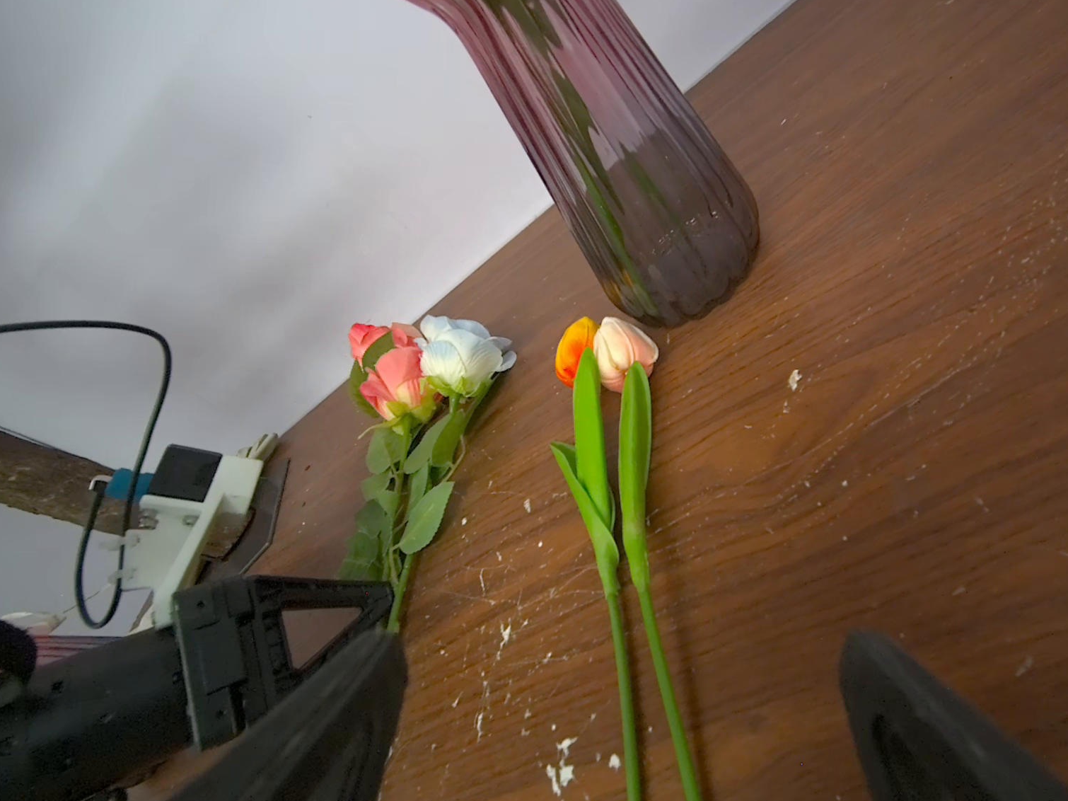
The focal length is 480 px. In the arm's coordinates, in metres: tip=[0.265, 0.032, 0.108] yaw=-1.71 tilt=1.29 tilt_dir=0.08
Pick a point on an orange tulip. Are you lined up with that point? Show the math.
Orange tulip: pixel (576, 338)
Spot straight below the gripper: (803, 746)
Error right in the image ≈ -0.074 m
Error up in the image ≈ 0.204 m
Image right, in the arm's axes = (cos(yaw), sin(yaw)) = (cos(-1.71), sin(-1.71)) = (-0.139, -0.990)
Image up, in the arm's axes = (-sin(yaw), cos(yaw)) = (0.990, -0.139)
Move = error right * image right + error up * image up = -0.074 * (-0.139, -0.990) + 0.204 * (0.990, -0.139) = (0.212, 0.045) m
New position = tip + move = (0.265, 0.032) + (0.212, 0.045) = (0.477, 0.077) m
Distance to move = sqrt(0.212^2 + 0.045^2) = 0.217 m
Lined up (within 0.02 m)? 0.217 >= 0.02, so no
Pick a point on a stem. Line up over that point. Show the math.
Stem: pixel (647, 606)
Spot straight below the gripper: (803, 746)
Error right in the image ≈ -0.045 m
Error up in the image ≈ 0.046 m
Image right, in the arm's axes = (cos(yaw), sin(yaw)) = (cos(-1.71), sin(-1.71)) = (-0.139, -0.990)
Image up, in the arm's axes = (-sin(yaw), cos(yaw)) = (0.990, -0.139)
Move = error right * image right + error up * image up = -0.045 * (-0.139, -0.990) + 0.046 * (0.990, -0.139) = (0.052, 0.038) m
New position = tip + move = (0.265, 0.032) + (0.052, 0.038) = (0.317, 0.070) m
Distance to move = sqrt(0.052^2 + 0.038^2) = 0.064 m
Lined up before moving (within 0.02 m)? 0.064 >= 0.02, so no
